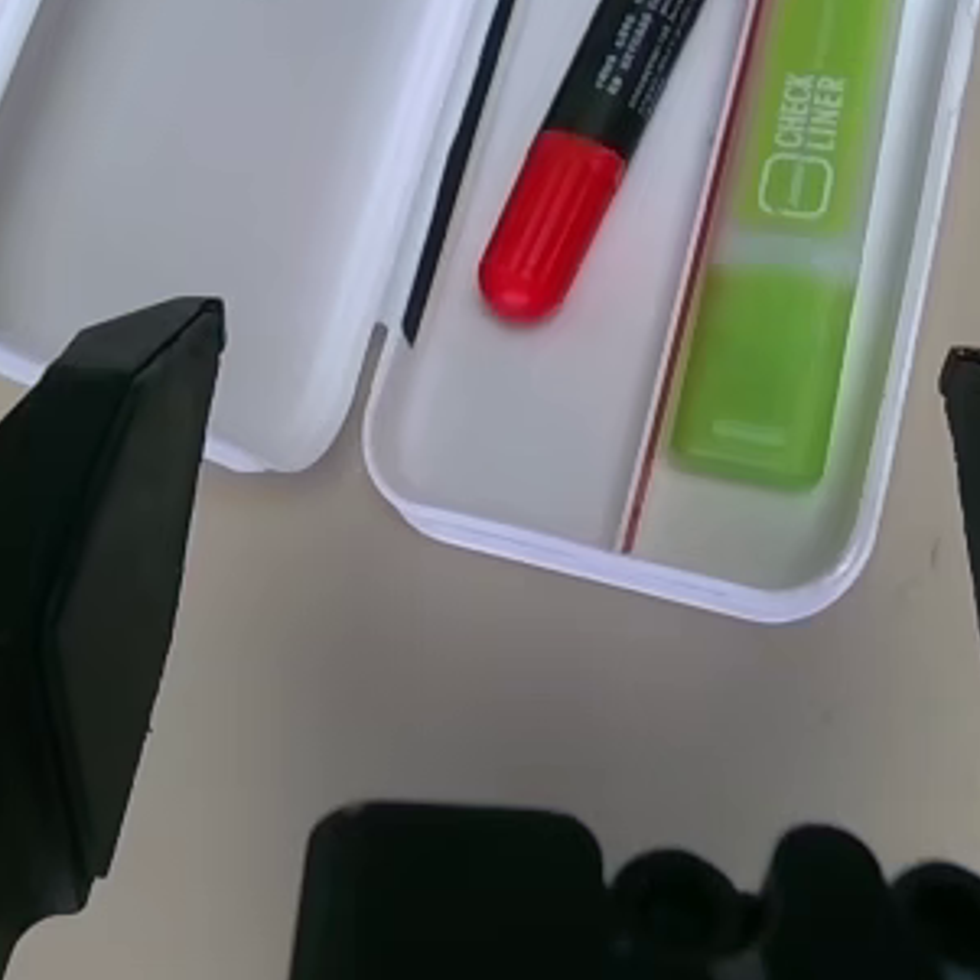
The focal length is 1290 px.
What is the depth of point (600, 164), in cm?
23.0
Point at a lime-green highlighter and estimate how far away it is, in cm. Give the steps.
Pixel: (763, 372)
Endpoints: (724, 181), (868, 207)
Span in the image = √((868 − 724)² + (207 − 181)²) = 146 px
Physical span ≈ 2.5 cm
Distance = focal length × physical span ÷ span in the image = 1290 × 2.5 ÷ 146 = 22.1 cm
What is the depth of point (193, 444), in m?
0.12
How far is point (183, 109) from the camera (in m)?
0.19
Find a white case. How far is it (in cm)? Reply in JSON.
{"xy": [167, 122], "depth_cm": 19.0}
